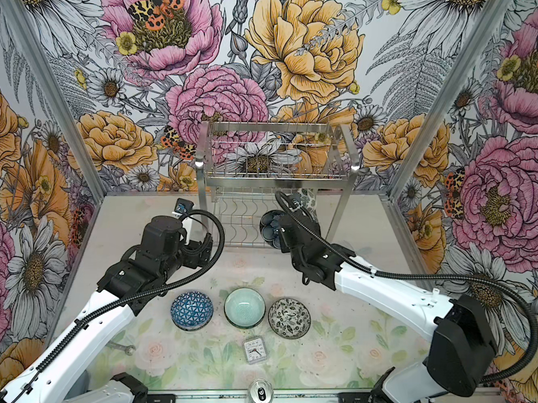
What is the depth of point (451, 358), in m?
0.436
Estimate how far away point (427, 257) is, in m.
1.084
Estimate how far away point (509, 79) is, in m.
0.757
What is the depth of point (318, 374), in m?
0.812
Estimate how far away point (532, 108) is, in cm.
70.2
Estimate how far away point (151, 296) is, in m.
0.519
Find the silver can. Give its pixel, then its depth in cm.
(260, 392), 65.5 cm
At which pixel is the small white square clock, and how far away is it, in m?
(255, 351), 0.826 m
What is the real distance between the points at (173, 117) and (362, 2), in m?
0.615
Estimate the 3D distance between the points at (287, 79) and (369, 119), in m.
0.321
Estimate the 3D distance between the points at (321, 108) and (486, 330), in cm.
76.6
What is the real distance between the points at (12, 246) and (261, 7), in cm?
87.8
